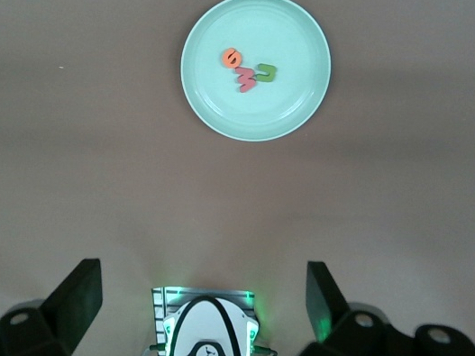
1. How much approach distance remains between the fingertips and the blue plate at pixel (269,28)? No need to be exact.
31 cm
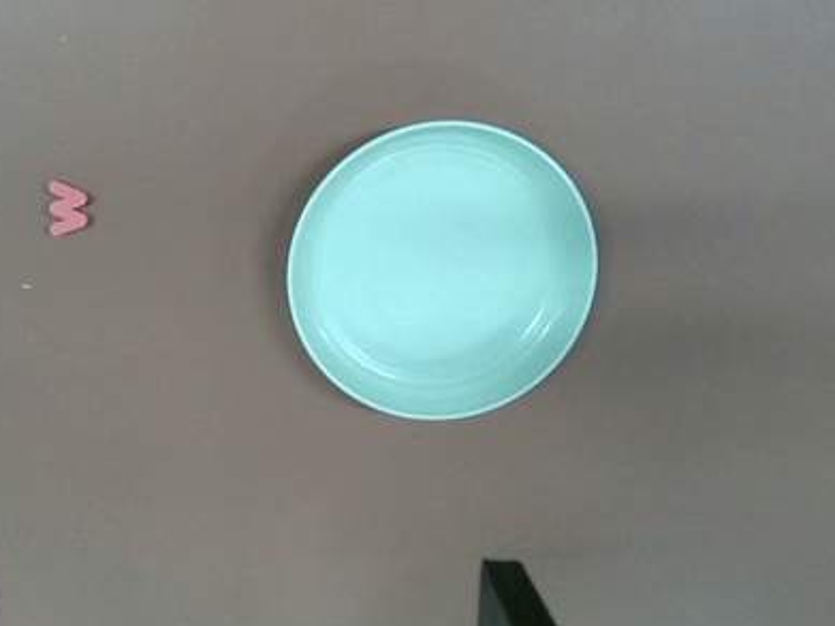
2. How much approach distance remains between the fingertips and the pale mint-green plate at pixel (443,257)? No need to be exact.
38 cm
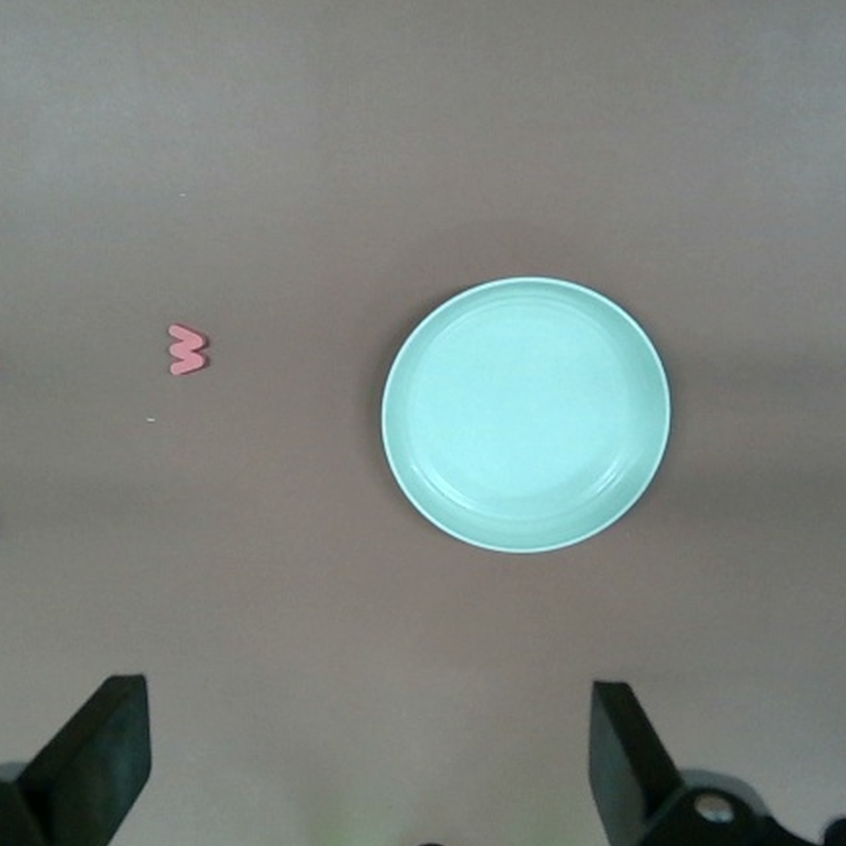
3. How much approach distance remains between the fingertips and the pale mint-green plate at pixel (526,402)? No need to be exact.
38 cm
